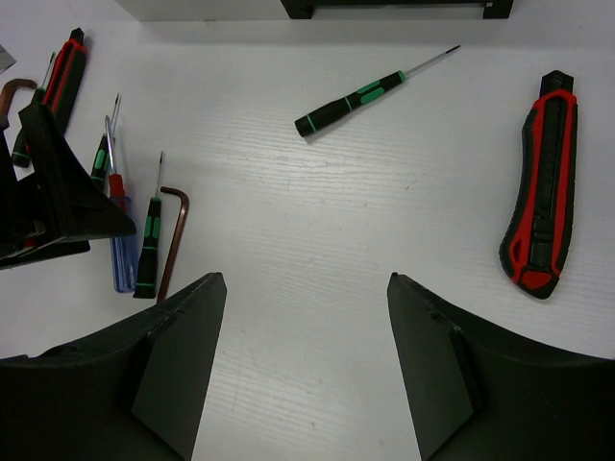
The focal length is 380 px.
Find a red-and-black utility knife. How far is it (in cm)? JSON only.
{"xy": [543, 186], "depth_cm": 25.5}
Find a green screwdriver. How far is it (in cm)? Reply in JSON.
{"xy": [351, 101], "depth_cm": 31.4}
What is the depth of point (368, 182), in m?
0.311
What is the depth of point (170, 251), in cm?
36.0
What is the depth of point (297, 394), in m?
0.305
